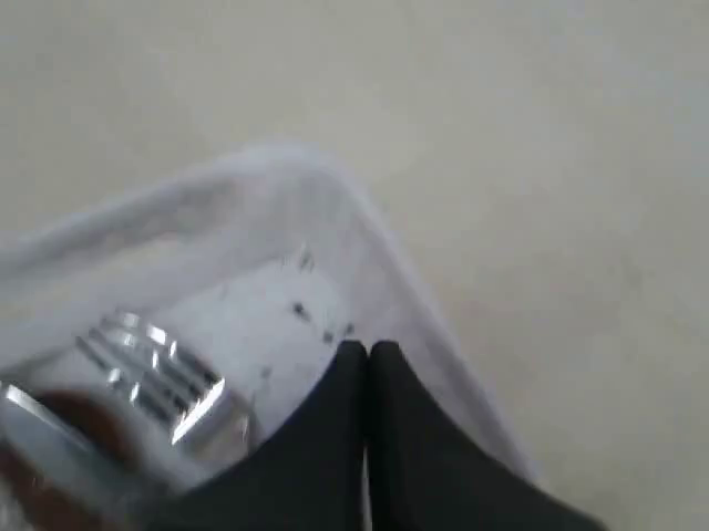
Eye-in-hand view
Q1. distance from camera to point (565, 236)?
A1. 230 mm or so.

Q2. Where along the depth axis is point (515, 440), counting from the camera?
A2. Roughly 209 mm.

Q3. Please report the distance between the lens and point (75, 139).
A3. The depth is 226 mm.

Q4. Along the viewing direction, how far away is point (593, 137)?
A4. 242 mm, roughly.

